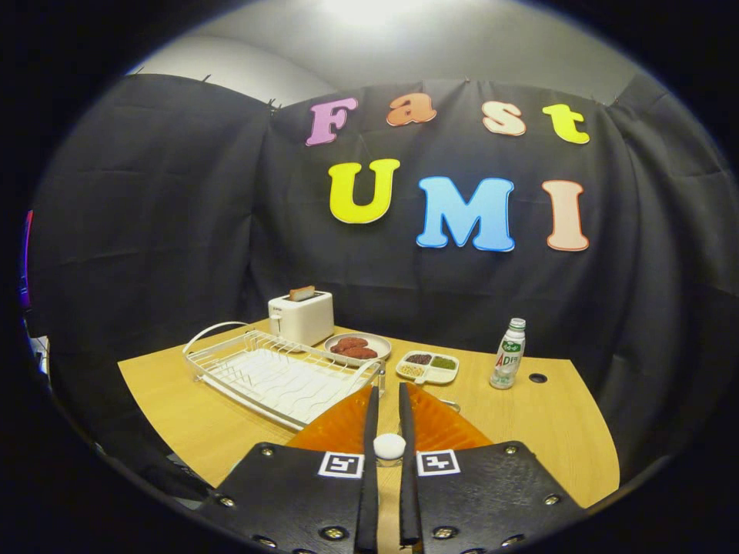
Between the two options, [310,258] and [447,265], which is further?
[310,258]

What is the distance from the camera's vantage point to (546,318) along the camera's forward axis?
703 mm

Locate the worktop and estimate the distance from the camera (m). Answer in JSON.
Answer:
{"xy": [555, 415], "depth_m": 0.333}

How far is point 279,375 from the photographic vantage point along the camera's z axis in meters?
0.53

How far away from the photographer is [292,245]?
1054 millimetres

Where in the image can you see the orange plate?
[430,426]

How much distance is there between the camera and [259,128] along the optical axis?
1.00m

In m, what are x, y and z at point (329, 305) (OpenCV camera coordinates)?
(-0.133, 0.108, 0.825)

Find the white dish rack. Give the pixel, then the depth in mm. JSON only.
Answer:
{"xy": [278, 374], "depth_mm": 537}

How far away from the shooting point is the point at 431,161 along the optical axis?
2.696 feet

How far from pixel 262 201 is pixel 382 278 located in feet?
2.36

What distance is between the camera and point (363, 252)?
3.102 feet

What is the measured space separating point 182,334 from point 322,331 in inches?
26.34

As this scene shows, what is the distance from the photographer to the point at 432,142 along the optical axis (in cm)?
81.2

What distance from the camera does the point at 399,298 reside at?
35.87 inches

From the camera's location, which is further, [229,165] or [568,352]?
[229,165]

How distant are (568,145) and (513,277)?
667 millimetres

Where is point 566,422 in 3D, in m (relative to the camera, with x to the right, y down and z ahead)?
(0.386, 0.332, 0.301)

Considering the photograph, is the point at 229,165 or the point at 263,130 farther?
the point at 263,130

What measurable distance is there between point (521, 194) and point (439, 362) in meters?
0.69
